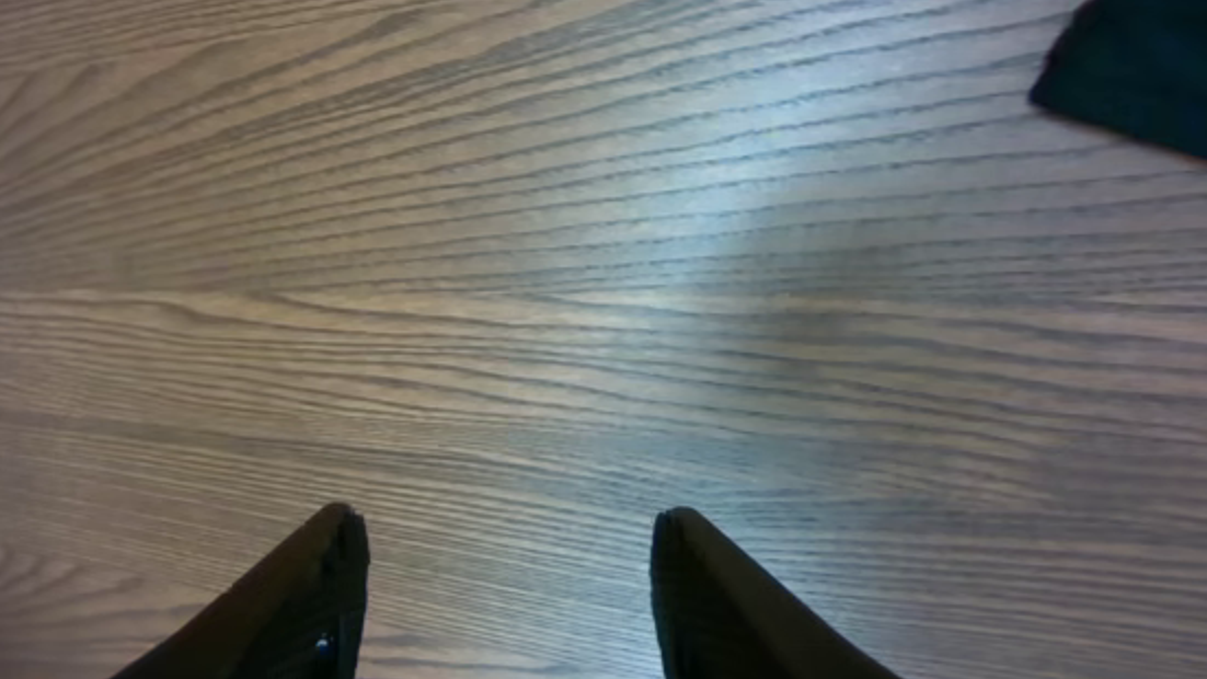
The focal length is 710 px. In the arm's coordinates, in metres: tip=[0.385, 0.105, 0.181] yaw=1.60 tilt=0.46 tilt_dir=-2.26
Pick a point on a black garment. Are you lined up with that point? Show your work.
Black garment: at (1137, 25)
Going straight down, the gripper lands at: (682, 313)
Offset right in the picture ≈ 0.128 m
Offset up in the picture ≈ 0.095 m
Picture right, in the arm's axes = (cos(yaw), sin(yaw)) = (cos(1.60), sin(1.60)) = (-0.029, 1.000)
Picture up, in the arm's axes = (-sin(yaw), cos(yaw)) = (-1.000, -0.029)
Move = offset right × picture right + offset up × picture up = 0.128 × (-0.029, 1.000) + 0.095 × (-1.000, -0.029) = (-0.099, 0.125) m
Target = tip + move = (0.385, 0.105) + (-0.099, 0.125) = (0.286, 0.230) m
Distance to move = √((-0.099)² + 0.125²) = 0.159 m
Lined up (within 0.02 m)? 0.159 ≥ 0.02, so no
